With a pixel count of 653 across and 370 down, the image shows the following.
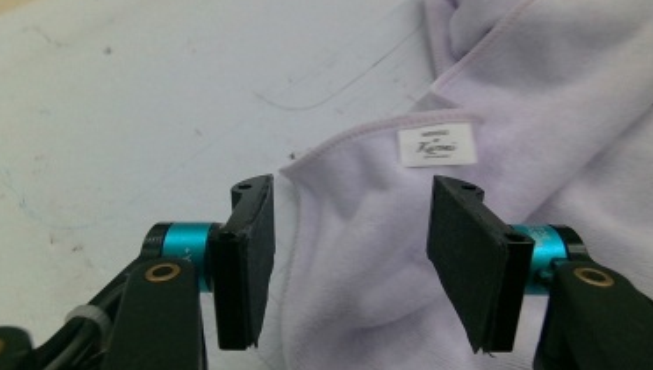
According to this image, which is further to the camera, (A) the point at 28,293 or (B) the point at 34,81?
(B) the point at 34,81

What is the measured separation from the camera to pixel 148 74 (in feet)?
0.775

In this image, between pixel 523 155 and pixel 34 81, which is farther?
pixel 34 81

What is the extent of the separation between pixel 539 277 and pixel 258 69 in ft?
0.681

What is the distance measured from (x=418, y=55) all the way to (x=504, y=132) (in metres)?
0.102

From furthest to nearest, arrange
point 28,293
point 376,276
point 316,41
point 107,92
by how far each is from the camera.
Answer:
point 316,41, point 107,92, point 28,293, point 376,276

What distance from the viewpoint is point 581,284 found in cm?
6.4

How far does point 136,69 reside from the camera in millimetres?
239

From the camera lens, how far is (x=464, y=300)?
0.081 metres

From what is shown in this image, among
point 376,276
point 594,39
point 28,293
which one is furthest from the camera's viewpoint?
point 594,39

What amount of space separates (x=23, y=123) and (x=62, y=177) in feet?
0.171

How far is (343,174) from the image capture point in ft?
0.542

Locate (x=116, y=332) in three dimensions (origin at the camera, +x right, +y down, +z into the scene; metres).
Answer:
(-0.031, 0.022, 0.054)

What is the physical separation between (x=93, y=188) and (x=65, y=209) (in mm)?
16

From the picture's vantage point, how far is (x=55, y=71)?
0.237m

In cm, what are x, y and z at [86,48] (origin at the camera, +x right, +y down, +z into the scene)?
(-16.1, -9.2, 24.9)

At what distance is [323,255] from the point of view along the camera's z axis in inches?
6.12

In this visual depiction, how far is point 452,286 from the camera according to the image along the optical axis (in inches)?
3.42

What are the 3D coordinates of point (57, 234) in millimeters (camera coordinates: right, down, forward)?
(-129, 24, 177)

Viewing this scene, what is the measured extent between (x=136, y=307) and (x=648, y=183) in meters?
0.210

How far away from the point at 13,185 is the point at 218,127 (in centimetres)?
10.9

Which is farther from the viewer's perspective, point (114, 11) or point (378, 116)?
point (114, 11)

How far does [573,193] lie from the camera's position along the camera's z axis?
17.3 cm
